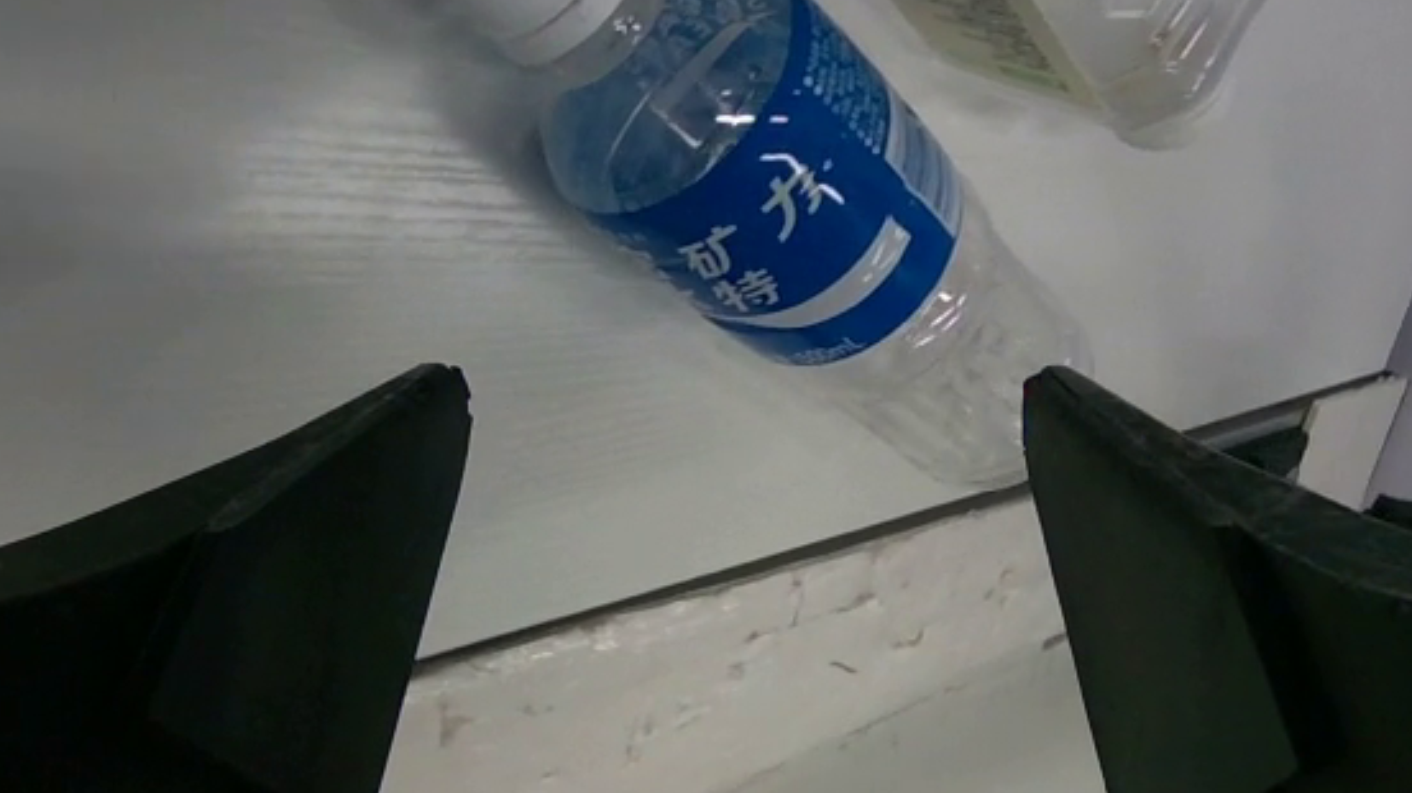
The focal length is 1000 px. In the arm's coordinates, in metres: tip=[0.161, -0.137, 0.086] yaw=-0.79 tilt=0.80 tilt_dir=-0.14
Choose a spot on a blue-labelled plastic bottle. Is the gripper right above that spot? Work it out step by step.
Blue-labelled plastic bottle: at (717, 129)
Going straight down, the gripper lands at: (494, 204)
Offset right in the picture ≈ 0.020 m
Offset up in the picture ≈ 0.024 m
Picture right, in the arm's axes = (cos(yaw), sin(yaw)) = (cos(-0.79), sin(-0.79)) = (0.704, -0.710)
Picture up, in the arm's axes = (-sin(yaw), cos(yaw)) = (0.710, 0.704)
Move = offset right × picture right + offset up × picture up = 0.020 × (0.704, -0.710) + 0.024 × (0.710, 0.704) = (0.031, 0.003) m
Target = tip + move = (0.161, -0.137) + (0.031, 0.003) = (0.192, -0.134) m
Length of the move = √(0.031² + 0.003²) = 0.031 m
Lined up (within 0.02 m)? 0.031 ≥ 0.02, so no
